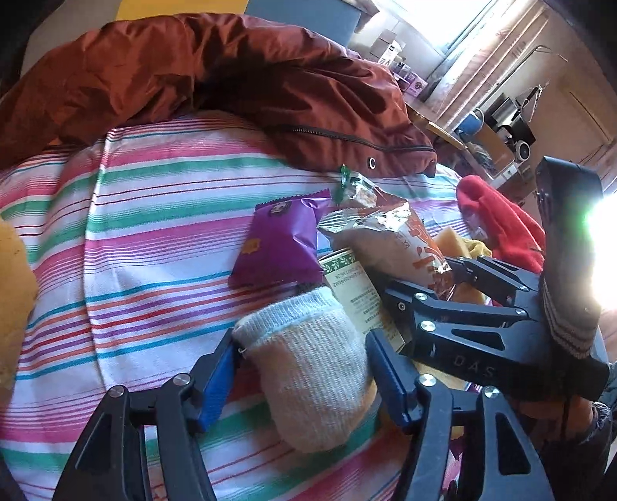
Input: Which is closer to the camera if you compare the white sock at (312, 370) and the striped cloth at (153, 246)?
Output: The white sock.
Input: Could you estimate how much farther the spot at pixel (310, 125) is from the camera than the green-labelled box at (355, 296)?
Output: 7.7 centimeters.
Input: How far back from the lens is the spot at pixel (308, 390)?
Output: 8.5 centimeters.
